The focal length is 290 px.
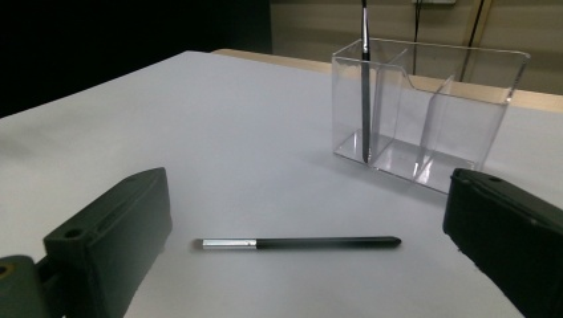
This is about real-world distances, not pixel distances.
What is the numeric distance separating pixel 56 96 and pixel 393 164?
87.6 cm

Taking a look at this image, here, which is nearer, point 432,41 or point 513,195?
point 513,195

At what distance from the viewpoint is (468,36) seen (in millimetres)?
1215

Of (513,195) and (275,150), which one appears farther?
(275,150)

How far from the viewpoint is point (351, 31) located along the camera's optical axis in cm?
147.4

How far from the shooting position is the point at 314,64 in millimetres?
585

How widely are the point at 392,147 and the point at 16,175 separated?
15.81 inches

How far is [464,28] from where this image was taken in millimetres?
1207

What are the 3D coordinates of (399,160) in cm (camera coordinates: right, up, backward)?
(10.1, -0.3, -24.8)

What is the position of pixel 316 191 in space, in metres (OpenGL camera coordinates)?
(0.031, -0.029, -0.255)

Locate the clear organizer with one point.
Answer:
(458, 125)

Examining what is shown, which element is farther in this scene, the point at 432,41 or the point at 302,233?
the point at 432,41

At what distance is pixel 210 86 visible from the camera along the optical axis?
479 millimetres

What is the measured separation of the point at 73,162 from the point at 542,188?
1.521ft

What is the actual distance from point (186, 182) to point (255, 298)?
0.472 ft

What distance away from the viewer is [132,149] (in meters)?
0.344

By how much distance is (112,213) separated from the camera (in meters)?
0.062

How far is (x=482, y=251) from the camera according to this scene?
77 mm
